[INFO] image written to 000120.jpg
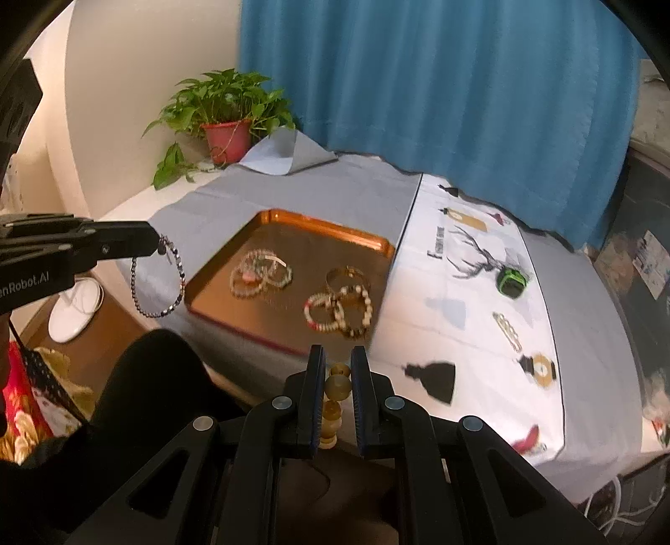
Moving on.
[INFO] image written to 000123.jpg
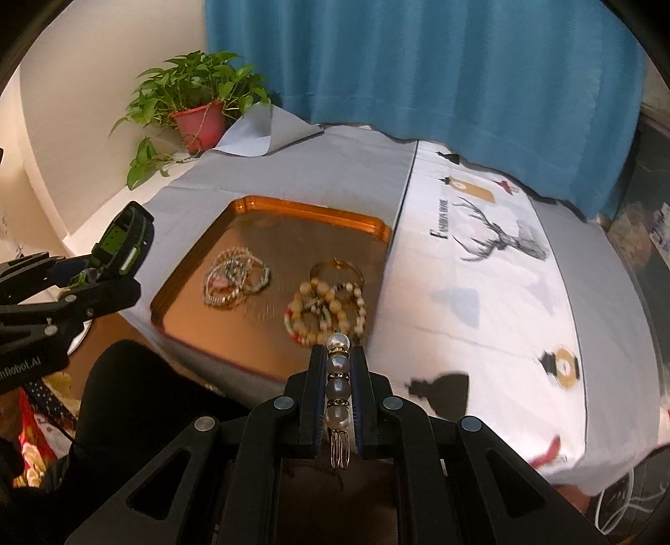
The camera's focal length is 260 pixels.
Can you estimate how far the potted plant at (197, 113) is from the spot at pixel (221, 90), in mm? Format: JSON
{"estimate_mm": 121}
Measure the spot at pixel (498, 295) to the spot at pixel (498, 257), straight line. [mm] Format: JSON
{"estimate_mm": 83}
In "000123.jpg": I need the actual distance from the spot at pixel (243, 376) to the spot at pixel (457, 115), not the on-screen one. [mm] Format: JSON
{"estimate_mm": 713}
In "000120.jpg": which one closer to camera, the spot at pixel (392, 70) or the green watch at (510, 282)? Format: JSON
{"estimate": "green watch at (510, 282)"}
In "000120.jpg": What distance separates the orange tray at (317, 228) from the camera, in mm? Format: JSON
{"estimate_mm": 450}
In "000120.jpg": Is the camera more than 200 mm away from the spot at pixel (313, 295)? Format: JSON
{"estimate": true}
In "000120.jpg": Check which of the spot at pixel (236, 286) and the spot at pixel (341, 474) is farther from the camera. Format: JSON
{"estimate": "spot at pixel (341, 474)"}
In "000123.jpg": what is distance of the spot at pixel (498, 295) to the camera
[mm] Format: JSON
{"estimate_mm": 293}
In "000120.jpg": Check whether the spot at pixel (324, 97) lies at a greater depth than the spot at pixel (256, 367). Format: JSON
{"estimate": true}
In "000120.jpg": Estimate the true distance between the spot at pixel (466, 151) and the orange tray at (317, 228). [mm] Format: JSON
{"estimate_mm": 499}
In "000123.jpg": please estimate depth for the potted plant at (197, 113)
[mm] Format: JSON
{"estimate_mm": 456}
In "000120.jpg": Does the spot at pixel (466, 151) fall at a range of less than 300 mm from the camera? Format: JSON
{"estimate": false}
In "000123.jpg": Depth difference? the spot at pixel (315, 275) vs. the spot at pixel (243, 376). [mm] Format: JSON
{"estimate_mm": 80}
